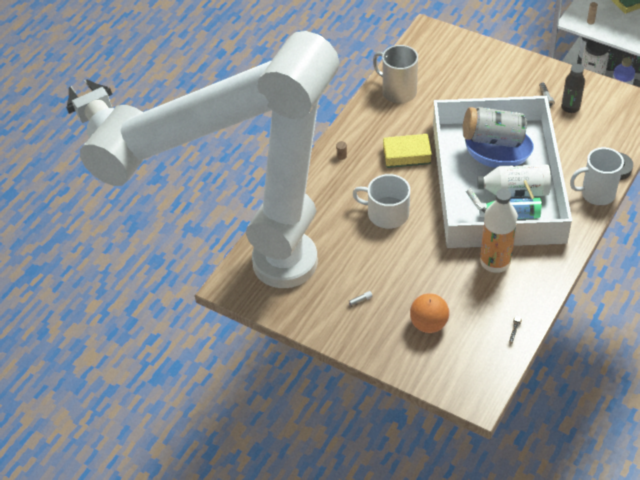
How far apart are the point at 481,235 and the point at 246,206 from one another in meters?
1.326

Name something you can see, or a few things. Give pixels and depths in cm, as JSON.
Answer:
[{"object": "mug", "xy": [386, 200], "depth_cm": 264.7}]

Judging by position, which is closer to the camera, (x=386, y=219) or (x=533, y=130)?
(x=386, y=219)

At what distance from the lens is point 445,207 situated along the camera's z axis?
2.556 meters

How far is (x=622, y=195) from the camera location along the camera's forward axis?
2.637m

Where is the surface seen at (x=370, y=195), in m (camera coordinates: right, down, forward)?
(0.109, -0.096, 2.563)

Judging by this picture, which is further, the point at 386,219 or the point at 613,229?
the point at 613,229

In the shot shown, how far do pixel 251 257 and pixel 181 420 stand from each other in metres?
0.840

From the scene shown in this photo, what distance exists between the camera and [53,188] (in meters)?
3.799

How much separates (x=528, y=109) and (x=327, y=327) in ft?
2.463

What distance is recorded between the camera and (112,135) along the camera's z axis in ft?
7.229

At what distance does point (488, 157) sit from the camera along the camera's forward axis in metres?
2.696

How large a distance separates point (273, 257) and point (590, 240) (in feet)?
2.263

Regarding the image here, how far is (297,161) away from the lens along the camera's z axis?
2.227 m

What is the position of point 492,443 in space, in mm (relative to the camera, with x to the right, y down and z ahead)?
(458, 541, 3149)

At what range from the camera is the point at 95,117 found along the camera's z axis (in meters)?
2.268

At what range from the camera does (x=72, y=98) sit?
2365mm

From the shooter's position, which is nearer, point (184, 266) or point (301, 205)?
point (301, 205)
